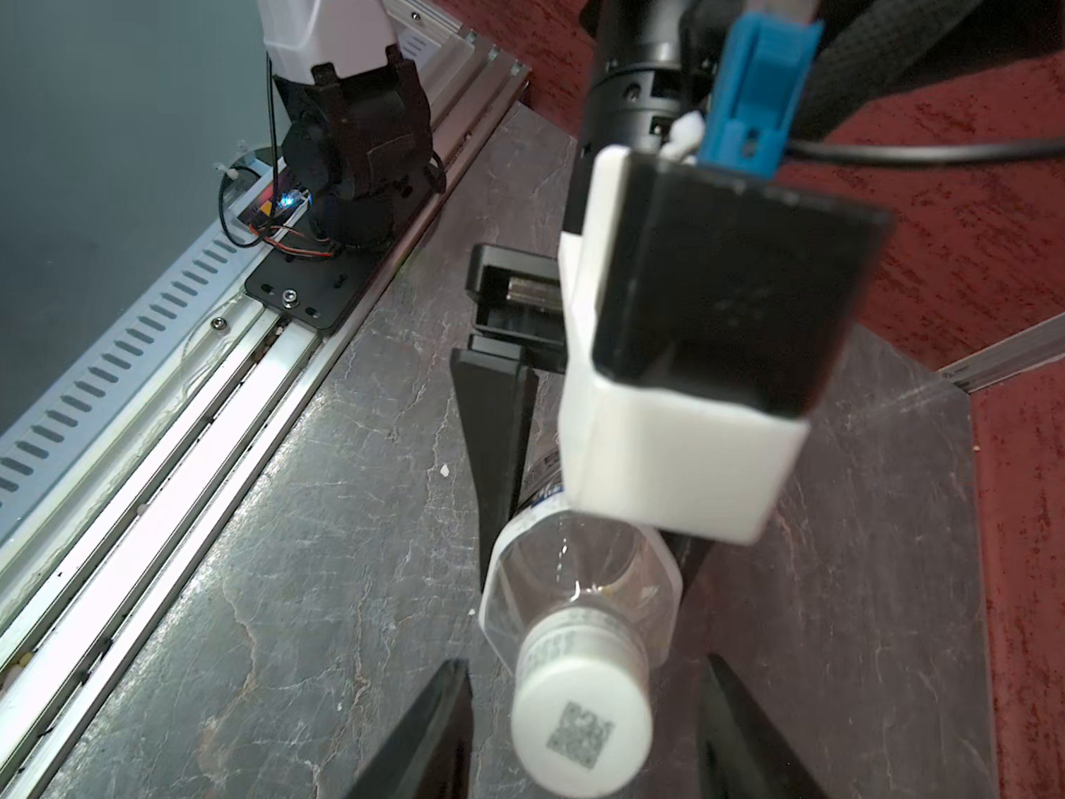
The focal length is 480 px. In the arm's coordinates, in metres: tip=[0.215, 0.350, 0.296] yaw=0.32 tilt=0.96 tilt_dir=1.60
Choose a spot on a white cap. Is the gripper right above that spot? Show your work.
White cap: pixel (581, 726)
Spot straight below the gripper: (581, 687)
Offset right in the picture ≈ 0.000 m
Offset up in the picture ≈ -0.006 m
Picture right, in the arm's axes = (cos(yaw), sin(yaw)) = (cos(0.32), sin(0.32)) = (0.949, 0.315)
Picture up, in the arm's axes = (-sin(yaw), cos(yaw)) = (-0.315, 0.949)
Move = offset right × picture right + offset up × picture up = 0.000 × (0.949, 0.315) + (-0.006) × (-0.315, 0.949) = (0.002, -0.006) m
Target = tip + move = (0.215, 0.350) + (0.002, -0.006) = (0.217, 0.344) m
Length of the move = √(0.002² + (-0.006)²) = 0.006 m
Lined up (within 0.02 m)? 0.006 < 0.02, so yes
